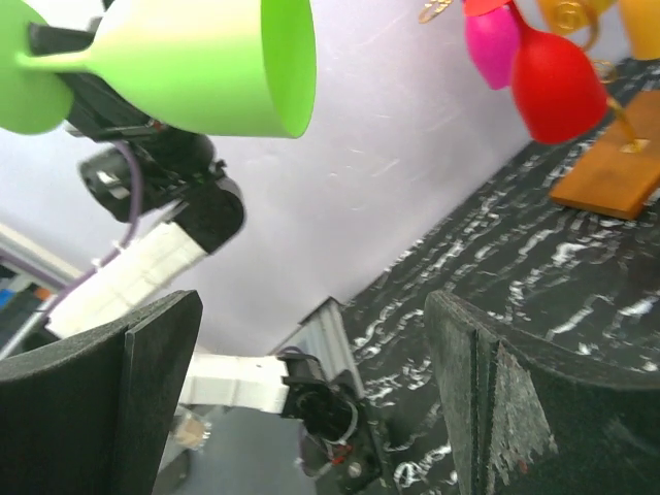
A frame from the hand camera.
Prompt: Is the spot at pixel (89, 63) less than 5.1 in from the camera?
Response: no

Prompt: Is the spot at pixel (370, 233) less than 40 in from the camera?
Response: yes

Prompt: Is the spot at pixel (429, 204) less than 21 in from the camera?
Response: no

